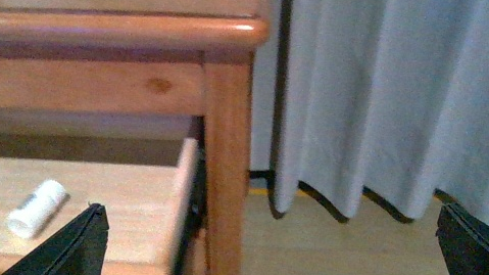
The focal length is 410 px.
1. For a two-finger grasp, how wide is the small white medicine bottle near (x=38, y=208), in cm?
About 3.0 cm.
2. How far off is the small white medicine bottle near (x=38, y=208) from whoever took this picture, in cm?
About 38.2 cm.
